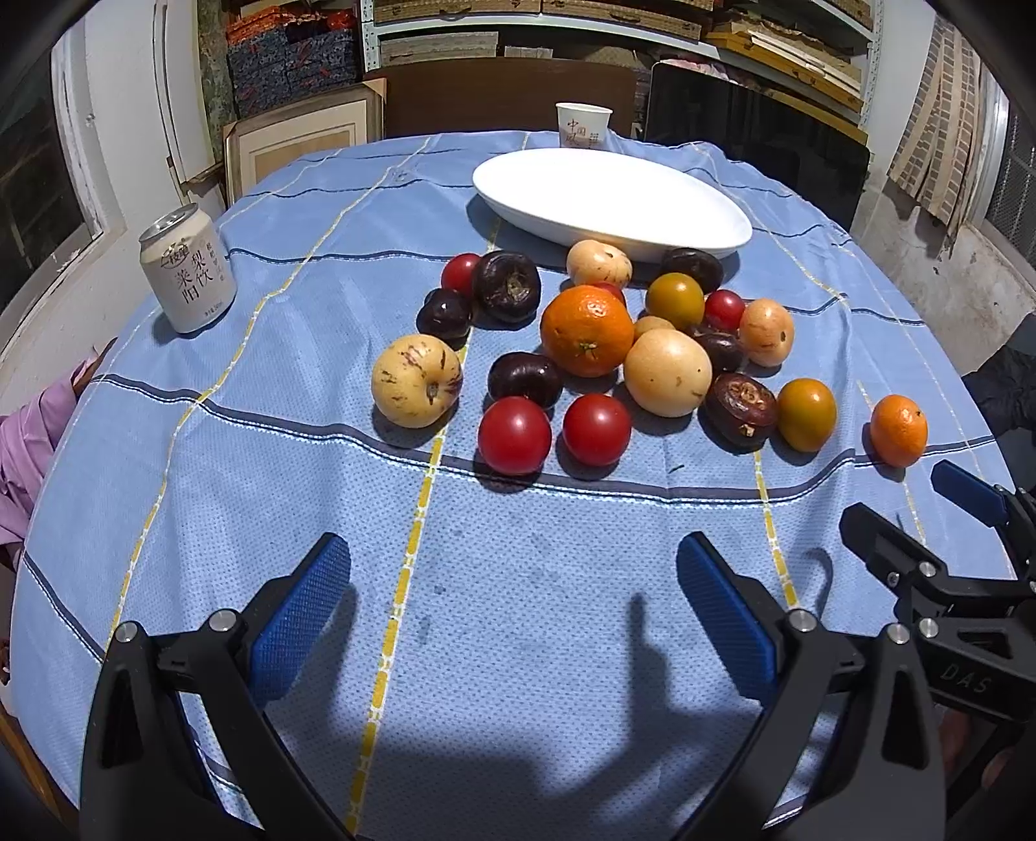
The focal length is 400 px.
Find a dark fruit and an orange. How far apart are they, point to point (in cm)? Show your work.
Dark fruit: pixel (516, 375), depth ≈ 17.1 cm
Orange: pixel (584, 328), depth ≈ 17.5 cm
Gap across the image ≈ 3.8 cm
Depth gap = 17.5 − 17.1 = 0.4 cm
Distance = √(gap across the image² + depth gap²) = √(3.8² + 0.4²) = 3.8 cm
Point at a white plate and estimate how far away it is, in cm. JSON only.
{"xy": [566, 196], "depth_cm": 34.2}
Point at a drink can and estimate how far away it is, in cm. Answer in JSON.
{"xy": [192, 264], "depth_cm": 19.4}
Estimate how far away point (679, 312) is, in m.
0.21
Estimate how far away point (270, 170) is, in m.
1.01
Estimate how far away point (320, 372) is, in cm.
20.2
